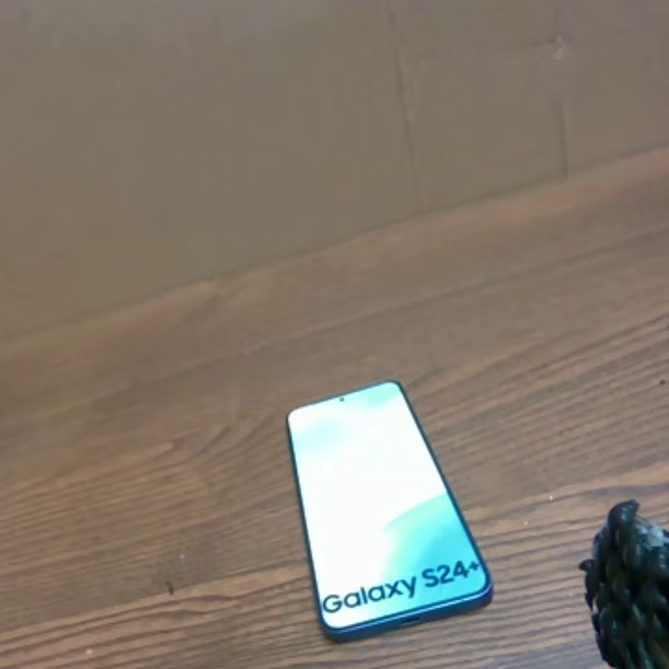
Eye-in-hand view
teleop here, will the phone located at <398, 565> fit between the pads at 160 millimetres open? yes
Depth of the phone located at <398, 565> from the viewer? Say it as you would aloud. two hundred sixty-nine millimetres
